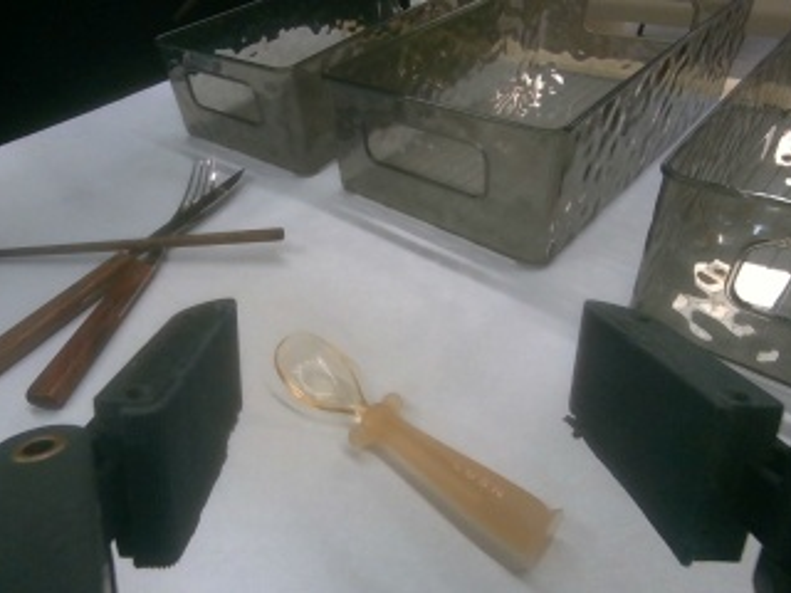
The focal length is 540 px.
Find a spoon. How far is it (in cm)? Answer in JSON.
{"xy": [503, 515], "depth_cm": 17.4}
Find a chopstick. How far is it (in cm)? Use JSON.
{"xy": [255, 235], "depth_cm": 30.9}
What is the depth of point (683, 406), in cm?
7.4
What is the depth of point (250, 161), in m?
0.404
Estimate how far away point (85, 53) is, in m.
1.014
